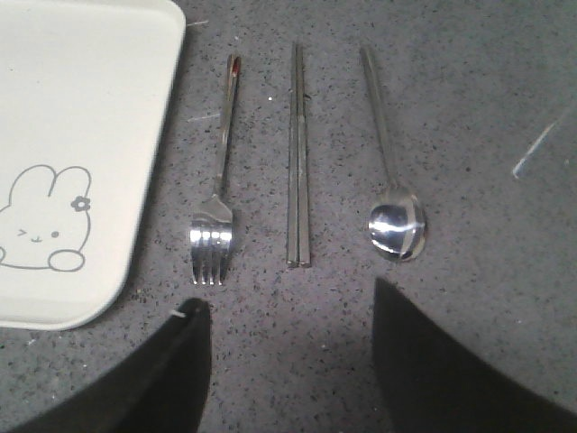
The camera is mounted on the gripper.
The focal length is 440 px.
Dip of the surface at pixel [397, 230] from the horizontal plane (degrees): 1°
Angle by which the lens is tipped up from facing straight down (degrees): 27°
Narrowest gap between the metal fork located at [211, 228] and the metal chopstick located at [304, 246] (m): 0.040 m
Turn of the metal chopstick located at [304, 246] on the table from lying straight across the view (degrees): 90°
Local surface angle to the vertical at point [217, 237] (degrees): 76°
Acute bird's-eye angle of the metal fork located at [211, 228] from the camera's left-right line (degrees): 89°
